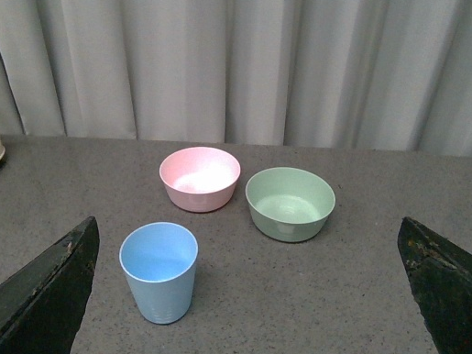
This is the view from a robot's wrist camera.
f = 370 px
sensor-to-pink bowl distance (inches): 23.6
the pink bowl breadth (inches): 4.5
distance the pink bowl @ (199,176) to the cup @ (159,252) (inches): 8.2
